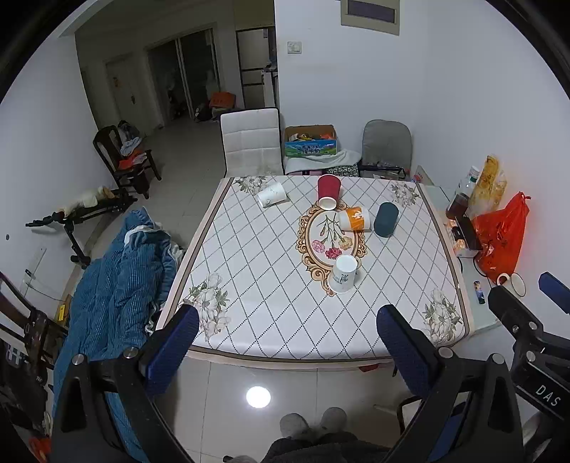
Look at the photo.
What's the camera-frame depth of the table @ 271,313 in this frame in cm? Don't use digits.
Fifty-six centimetres.
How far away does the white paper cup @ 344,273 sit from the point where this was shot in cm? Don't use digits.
Fifty-two centimetres.
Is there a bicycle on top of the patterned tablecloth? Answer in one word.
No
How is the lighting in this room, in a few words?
Bright, with a floor reflection
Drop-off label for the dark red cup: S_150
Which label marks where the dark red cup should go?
The dark red cup should go to S_150.
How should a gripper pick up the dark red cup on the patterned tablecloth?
Grip it gently around its sides so that it doesn't get crushed or tipped over.
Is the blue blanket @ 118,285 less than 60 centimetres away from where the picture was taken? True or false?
False.
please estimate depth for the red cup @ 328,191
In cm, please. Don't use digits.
Seventy-eight centimetres.
